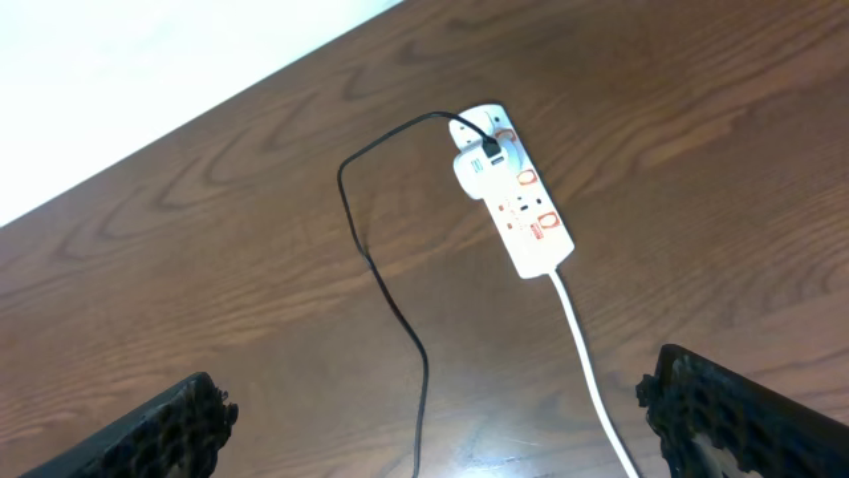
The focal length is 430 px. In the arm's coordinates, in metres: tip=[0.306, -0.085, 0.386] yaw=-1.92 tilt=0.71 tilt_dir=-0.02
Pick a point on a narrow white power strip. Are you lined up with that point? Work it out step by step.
Narrow white power strip: pixel (496, 174)
Going straight down, the gripper lands at: (517, 351)
Error right in the picture ≈ -0.011 m
Error up in the picture ≈ 0.182 m
Picture right, in the arm's axes = (cos(yaw), sin(yaw)) = (cos(-1.92), sin(-1.92)) = (-0.342, -0.940)
Picture up, in the arm's axes = (-sin(yaw), cos(yaw)) = (0.940, -0.342)
Move = error right · picture right + error up · picture up = -0.011 · (-0.342, -0.940) + 0.182 · (0.940, -0.342) = (0.175, -0.052) m
Goal = tip + move = (0.306, -0.085) + (0.175, -0.052) = (0.481, -0.137) m
Distance to move = √(0.175² + (-0.052)²) = 0.183 m
Lined up (within 0.02 m)? 0.183 ≥ 0.02, so no
